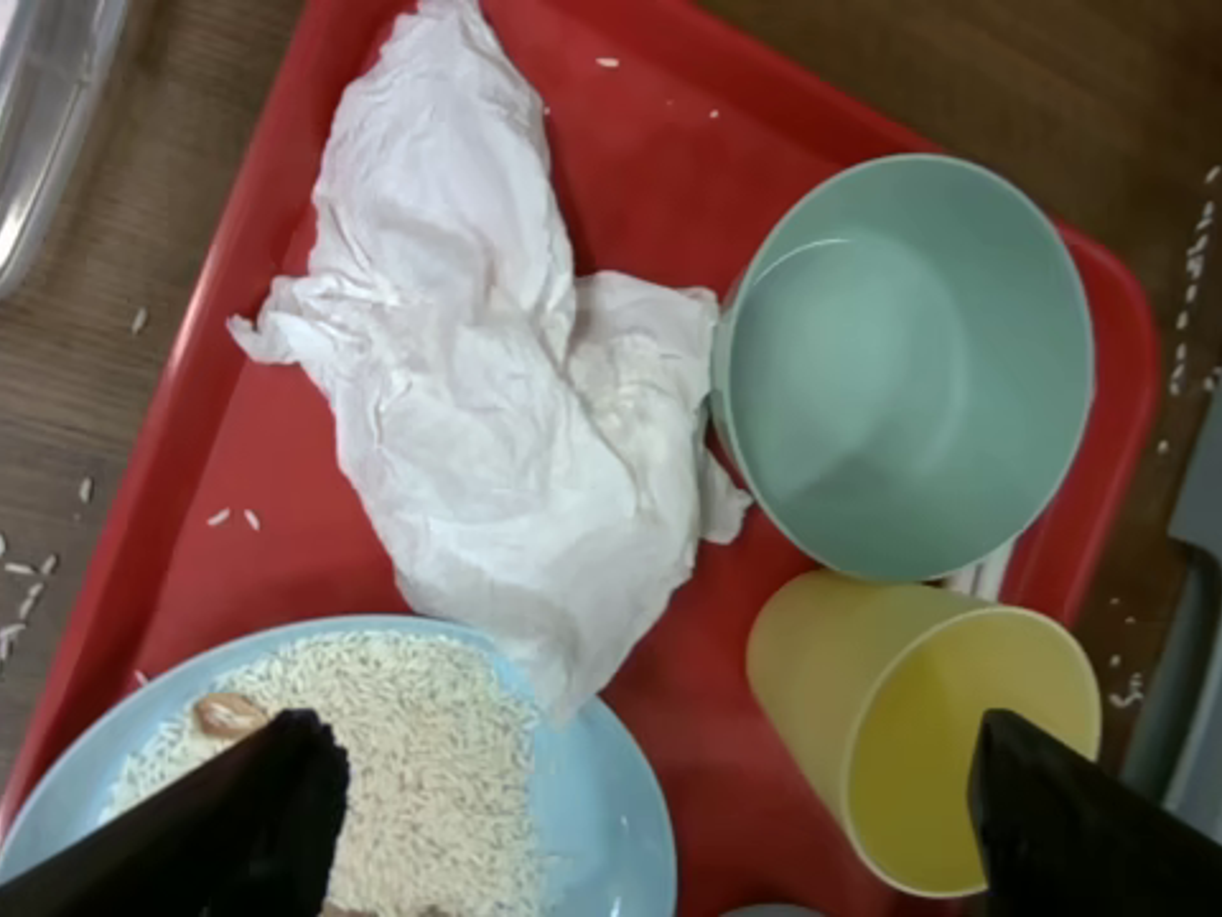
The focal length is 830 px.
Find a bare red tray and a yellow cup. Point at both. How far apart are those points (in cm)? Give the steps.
Bare red tray: at (683, 179), depth ≈ 25.6 cm
Yellow cup: at (887, 663), depth ≈ 19.7 cm
Offset in the image plane ≈ 14.3 cm
Depth offset = 25.6 - 19.7 = 5.9 cm
Distance = sqrt(offset in the image plane^2 + depth offset^2) = sqrt(14.3^2 + 5.9^2) = 15.5 cm
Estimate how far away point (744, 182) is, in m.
0.261
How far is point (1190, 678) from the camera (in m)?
0.317
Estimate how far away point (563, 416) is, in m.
0.226
